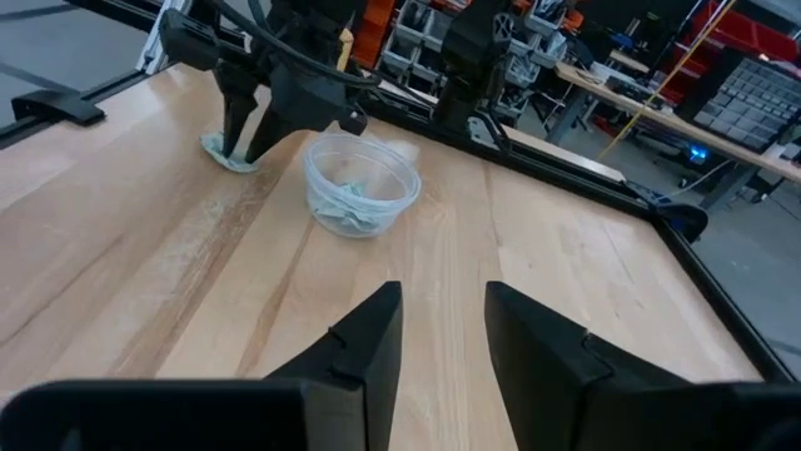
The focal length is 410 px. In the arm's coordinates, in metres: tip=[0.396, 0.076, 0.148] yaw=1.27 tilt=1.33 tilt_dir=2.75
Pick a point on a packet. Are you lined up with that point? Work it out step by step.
Packet: at (233, 163)
Going straight down, the gripper lands: below the image
Offset right in the image: about -0.130 m
Offset up in the image: about 0.264 m
Image right, in the arm's axes = (cos(yaw), sin(yaw)) = (cos(1.27), sin(1.27)) = (0.296, 0.955)
Image up, in the arm's axes = (-sin(yaw), cos(yaw)) = (-0.955, 0.296)
Move = offset right * image right + offset up * image up = -0.130 * (0.296, 0.955) + 0.264 * (-0.955, 0.296) = (-0.291, -0.046) m
New position = tip + move = (0.396, 0.076) + (-0.291, -0.046) = (0.105, 0.030) m
Length of the move = sqrt((-0.291)^2 + (-0.046)^2) = 0.295 m
Lined up (within 0.02 m)? 0.295 >= 0.02, so no
